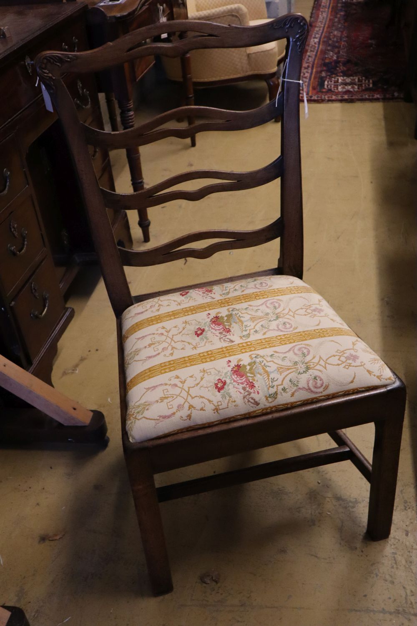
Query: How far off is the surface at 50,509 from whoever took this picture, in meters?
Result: The camera is 1.876 m from the surface at 50,509.
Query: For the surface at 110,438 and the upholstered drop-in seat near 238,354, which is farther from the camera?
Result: Looks like the surface at 110,438.
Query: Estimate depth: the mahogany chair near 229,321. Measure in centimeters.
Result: About 163.2 cm from the camera.
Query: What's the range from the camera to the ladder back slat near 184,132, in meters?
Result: 1.654 m from the camera.
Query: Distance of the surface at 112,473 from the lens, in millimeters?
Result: About 1942 mm from the camera.
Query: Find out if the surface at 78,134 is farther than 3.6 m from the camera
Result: no
